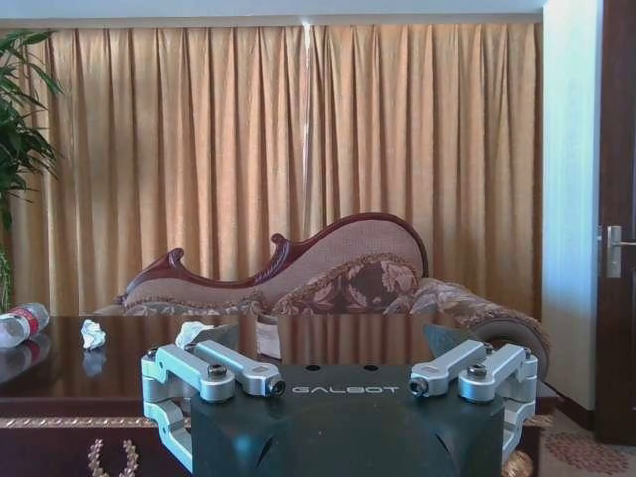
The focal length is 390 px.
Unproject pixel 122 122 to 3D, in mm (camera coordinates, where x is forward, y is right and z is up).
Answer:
(2611, -1294, 801)

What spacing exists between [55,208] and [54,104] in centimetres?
69.5

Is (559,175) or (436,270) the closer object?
(559,175)

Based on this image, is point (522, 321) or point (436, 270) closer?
point (522, 321)

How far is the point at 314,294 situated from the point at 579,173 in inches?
56.65

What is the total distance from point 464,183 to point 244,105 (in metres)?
1.592

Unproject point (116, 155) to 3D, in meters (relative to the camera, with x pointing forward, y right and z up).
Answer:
(2.623, -1.339, 0.581)

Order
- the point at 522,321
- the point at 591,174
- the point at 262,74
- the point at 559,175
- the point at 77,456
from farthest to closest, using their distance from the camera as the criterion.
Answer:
the point at 262,74, the point at 559,175, the point at 591,174, the point at 522,321, the point at 77,456

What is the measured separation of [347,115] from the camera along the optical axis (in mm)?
2641

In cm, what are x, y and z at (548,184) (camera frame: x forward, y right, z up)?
(220.4, 133.5, 32.4)

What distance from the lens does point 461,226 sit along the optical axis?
8.807 ft

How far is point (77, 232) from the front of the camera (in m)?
2.622

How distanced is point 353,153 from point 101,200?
1.748 m

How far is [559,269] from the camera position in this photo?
2100 millimetres

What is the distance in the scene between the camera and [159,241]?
2.670 meters

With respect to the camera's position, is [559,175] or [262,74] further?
[262,74]

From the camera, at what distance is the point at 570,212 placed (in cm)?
198.8

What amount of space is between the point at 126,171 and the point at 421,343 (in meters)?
2.501

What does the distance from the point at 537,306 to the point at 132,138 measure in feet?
9.812

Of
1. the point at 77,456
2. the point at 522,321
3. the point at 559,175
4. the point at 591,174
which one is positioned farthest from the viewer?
the point at 559,175

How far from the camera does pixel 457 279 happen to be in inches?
105.63

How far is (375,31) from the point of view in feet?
8.617

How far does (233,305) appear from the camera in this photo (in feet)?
6.293
